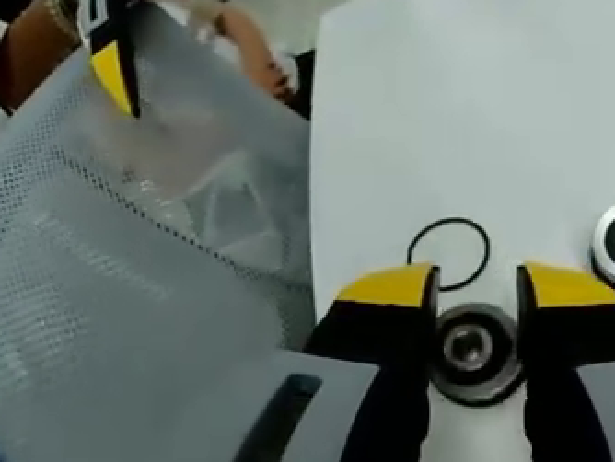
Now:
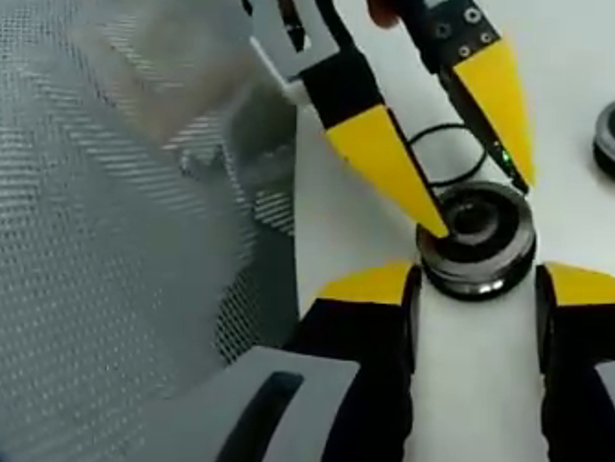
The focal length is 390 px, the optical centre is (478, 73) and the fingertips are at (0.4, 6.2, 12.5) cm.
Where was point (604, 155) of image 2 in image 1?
[603, 274]
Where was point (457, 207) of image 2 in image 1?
[455, 331]
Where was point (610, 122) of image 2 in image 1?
[607, 238]
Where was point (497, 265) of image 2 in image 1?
[492, 387]
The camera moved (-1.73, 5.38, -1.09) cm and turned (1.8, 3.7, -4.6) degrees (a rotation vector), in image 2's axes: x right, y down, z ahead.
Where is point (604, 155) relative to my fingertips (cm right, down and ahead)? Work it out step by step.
Match in image 1: (603, 274)
Lens distortion: too large to triangulate
Depth by eye ≈ 14.8 cm
Right of the camera ≈ 5.1 cm
Down from the camera ≈ 3.3 cm
From the fingertips = (right, down, depth) − fingertips = (5.1, 3.3, 14.8) − (0.4, 6.2, 12.5) = (4.7, -2.9, 2.3) cm
Would the fingertips close on that exact spot? no
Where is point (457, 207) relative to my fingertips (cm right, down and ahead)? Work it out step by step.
Match in image 1: (455, 331)
Lens distortion: too large to triangulate
Depth by eye ≈ 13.1 cm
Right of the camera ≈ -0.7 cm
Down from the camera ≈ 4.7 cm
From the fingertips = (right, down, depth) − fingertips = (-0.7, 4.7, 13.1) − (0.4, 6.2, 12.5) = (-1.1, -1.5, 0.6) cm
Would the fingertips close on that exact spot? maybe
